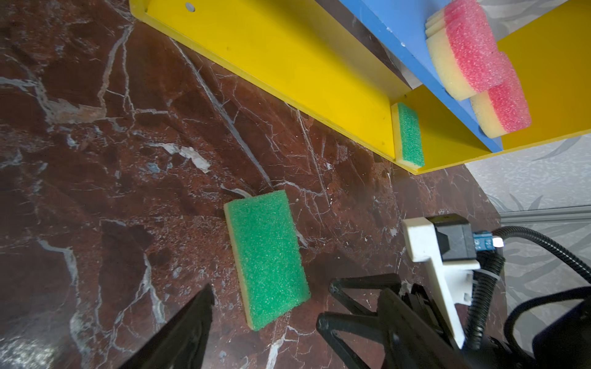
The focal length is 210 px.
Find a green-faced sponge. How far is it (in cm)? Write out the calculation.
Position in the image: (405, 118)
Edges: (406, 106), (409, 167)
Apparent size = sqrt((409 - 406)^2 + (167 - 106)^2) = 61 px
Actual size: about 11.7 cm
Depth = focal length * actual size / apparent size = 210 * 11.7 / 61 = 40.3 cm
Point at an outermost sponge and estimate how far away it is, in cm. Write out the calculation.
Position in the image: (271, 277)
Edges: (236, 267), (299, 253)
Apparent size = sqrt((299 - 236)^2 + (267 - 253)^2) = 65 px
Actual size: about 7.0 cm
Depth = focal length * actual size / apparent size = 210 * 7.0 / 65 = 22.6 cm
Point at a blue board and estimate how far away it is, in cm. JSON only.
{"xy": [395, 19], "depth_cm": 19.6}
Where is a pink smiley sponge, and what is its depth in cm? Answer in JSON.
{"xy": [499, 105], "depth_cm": 25.9}
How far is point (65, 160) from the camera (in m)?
0.159
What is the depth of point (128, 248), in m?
0.169
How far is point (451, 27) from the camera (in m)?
0.210
